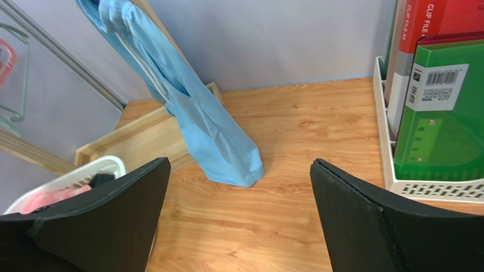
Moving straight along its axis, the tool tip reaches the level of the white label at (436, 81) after 17.1 centimeters.
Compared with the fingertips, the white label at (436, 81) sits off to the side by 25.6 centimeters right.
